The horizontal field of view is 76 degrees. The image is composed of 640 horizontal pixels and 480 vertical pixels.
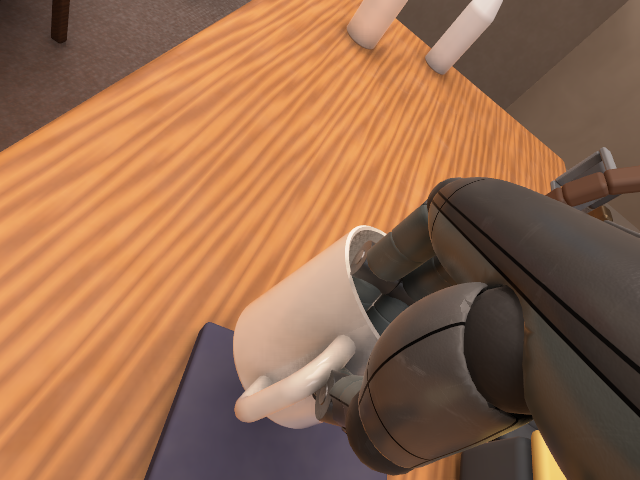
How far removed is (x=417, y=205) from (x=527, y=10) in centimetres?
209.7

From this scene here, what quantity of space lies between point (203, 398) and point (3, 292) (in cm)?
15.3

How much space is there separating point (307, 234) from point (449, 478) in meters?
0.275

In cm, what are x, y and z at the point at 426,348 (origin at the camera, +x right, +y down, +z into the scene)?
(2.3, 2.4, 8.9)

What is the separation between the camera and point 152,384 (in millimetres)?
293

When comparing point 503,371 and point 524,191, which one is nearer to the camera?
point 503,371

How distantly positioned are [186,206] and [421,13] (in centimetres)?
233.3

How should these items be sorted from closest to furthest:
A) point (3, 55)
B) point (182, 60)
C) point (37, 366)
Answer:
1. point (37, 366)
2. point (182, 60)
3. point (3, 55)

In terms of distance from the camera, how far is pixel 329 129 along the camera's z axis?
577mm

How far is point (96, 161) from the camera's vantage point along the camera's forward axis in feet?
1.188

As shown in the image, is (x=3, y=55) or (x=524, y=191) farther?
(x=3, y=55)

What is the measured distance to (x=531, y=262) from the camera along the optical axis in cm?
8.2

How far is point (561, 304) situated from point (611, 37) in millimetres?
3346

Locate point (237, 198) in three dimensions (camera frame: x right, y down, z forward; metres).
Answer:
(-0.086, -0.043, 0.424)

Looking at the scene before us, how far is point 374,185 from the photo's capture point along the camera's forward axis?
0.563 m

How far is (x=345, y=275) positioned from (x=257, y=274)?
213mm

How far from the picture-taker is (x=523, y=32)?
2164 mm

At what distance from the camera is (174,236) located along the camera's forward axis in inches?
14.32

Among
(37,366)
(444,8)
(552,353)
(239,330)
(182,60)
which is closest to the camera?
(552,353)

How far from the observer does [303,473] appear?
0.965 feet

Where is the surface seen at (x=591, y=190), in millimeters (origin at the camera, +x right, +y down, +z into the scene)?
(275, -50, 411)

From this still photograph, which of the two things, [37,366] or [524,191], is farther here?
[37,366]

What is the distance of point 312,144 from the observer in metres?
0.539
